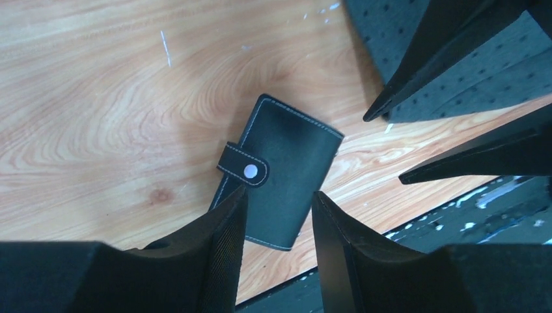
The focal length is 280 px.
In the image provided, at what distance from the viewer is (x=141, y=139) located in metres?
0.197

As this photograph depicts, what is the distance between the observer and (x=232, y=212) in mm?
108

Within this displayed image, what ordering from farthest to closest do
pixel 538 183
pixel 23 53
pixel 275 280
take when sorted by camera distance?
pixel 538 183, pixel 275 280, pixel 23 53

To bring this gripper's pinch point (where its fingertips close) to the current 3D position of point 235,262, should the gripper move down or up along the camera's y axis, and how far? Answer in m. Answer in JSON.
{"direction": "down", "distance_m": 0.022}

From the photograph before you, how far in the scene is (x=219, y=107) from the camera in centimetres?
20.9

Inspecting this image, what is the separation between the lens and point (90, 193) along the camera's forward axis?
193mm

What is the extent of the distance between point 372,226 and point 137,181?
0.693 ft

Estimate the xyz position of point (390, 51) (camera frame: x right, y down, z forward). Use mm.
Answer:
(91, -90, 232)

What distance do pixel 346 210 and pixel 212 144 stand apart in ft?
0.445

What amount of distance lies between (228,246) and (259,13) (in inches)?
6.86

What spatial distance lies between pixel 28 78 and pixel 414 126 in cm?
29.8

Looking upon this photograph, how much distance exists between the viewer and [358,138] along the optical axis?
250 millimetres

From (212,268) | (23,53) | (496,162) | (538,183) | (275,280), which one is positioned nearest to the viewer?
(212,268)

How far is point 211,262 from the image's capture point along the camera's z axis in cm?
7.3

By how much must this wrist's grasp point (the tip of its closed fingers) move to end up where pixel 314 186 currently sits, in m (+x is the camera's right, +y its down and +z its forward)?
(0.027, 0.003, 0.074)

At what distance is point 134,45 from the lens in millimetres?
185

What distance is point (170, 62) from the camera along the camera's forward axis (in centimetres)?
19.3

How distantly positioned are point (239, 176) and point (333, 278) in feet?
0.391

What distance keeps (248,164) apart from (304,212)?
66 mm

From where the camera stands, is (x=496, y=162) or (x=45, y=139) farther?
(x=45, y=139)

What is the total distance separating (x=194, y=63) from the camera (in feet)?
0.650

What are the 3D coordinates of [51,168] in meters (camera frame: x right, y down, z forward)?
(-0.152, 0.006, 0.183)

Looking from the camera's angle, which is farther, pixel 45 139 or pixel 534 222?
pixel 534 222

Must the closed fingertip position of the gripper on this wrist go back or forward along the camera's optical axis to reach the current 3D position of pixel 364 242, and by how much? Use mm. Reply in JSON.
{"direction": "back", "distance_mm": 68}

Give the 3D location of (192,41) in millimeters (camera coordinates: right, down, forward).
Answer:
(-62, -82, 195)

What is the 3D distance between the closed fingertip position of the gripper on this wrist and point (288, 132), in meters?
0.069
